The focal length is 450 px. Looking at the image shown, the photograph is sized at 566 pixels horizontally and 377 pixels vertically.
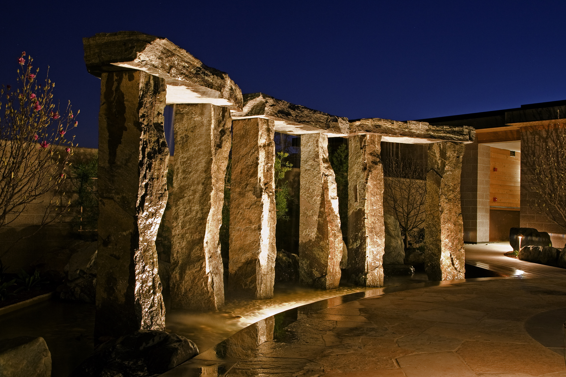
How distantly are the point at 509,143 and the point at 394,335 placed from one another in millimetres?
14923

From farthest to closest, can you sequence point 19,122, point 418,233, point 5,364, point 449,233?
point 418,233
point 449,233
point 19,122
point 5,364

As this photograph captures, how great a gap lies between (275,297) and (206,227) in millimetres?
1852

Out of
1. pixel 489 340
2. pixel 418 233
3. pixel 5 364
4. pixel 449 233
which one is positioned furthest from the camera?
pixel 418 233

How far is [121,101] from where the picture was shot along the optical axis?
15.6 ft

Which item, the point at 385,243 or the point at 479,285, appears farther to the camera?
the point at 385,243

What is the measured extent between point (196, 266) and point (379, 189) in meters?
4.04

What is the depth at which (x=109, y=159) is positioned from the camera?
4.76 meters

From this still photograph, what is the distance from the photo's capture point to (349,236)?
29.1 ft

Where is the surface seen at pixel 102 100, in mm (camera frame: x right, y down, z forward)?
(-1937, -944, 4786)

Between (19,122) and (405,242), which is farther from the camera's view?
(405,242)

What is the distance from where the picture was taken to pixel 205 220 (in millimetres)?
6269

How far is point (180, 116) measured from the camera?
646 cm

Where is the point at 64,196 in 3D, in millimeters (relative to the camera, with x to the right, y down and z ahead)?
(-4262, 147, 8696)

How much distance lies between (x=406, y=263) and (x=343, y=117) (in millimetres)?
5094

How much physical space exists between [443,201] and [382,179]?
1.52 metres

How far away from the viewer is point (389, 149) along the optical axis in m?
18.6

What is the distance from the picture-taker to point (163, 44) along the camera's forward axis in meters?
4.77

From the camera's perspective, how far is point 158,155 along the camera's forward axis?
491cm

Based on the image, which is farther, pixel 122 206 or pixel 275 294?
pixel 275 294

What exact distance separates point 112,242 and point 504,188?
716 inches

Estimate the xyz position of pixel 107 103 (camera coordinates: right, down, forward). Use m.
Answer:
(-1.88, -0.91, 4.78)

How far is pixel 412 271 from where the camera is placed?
10462 mm
